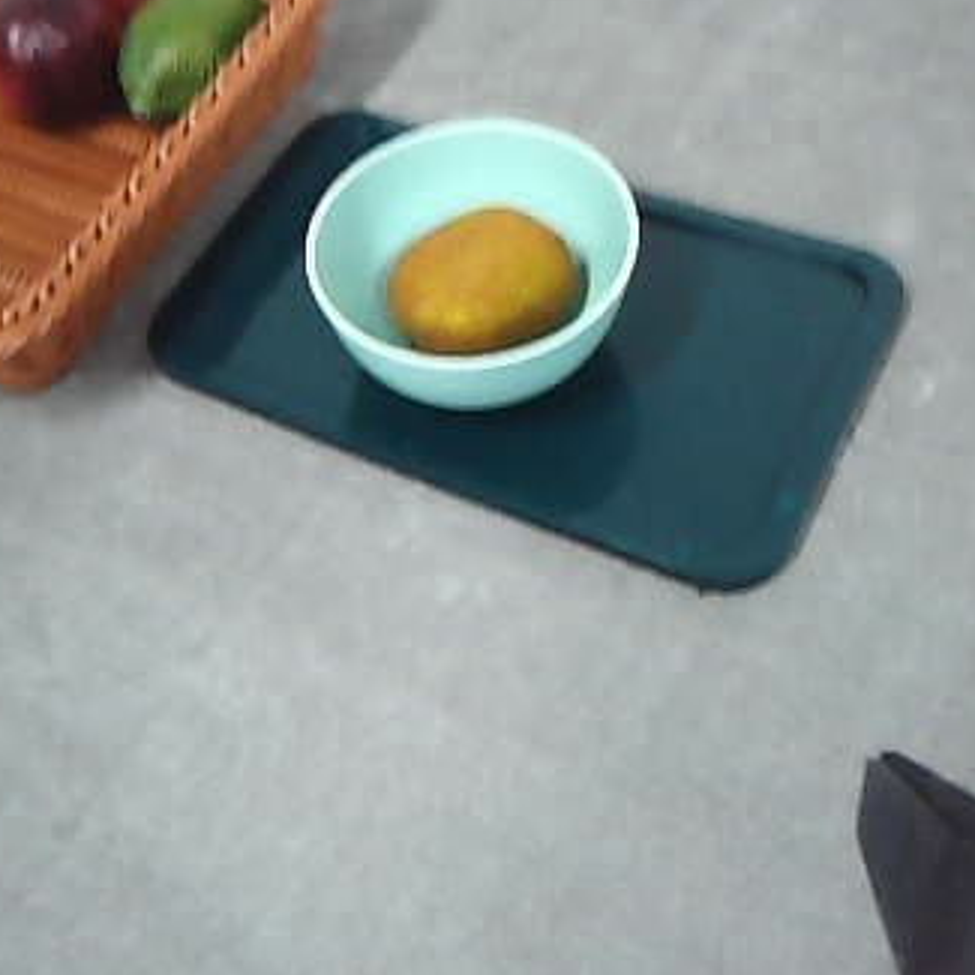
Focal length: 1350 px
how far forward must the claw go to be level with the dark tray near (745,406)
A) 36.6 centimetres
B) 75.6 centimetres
A
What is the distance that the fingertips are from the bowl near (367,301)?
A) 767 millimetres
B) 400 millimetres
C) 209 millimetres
B
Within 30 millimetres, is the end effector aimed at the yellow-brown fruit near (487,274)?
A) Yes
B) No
B
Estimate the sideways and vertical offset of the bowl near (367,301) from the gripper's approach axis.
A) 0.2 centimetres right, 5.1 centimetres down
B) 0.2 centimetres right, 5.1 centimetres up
A
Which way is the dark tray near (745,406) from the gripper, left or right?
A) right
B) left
A
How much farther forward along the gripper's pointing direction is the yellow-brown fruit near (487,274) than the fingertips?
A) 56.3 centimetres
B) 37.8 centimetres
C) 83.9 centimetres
B
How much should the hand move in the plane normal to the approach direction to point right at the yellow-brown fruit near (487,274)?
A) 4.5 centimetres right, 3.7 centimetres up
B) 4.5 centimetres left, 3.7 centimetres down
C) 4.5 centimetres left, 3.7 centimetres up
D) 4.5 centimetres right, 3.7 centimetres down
D
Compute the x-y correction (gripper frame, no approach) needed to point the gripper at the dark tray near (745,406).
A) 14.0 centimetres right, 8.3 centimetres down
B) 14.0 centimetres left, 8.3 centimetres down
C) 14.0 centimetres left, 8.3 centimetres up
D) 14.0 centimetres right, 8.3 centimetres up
A
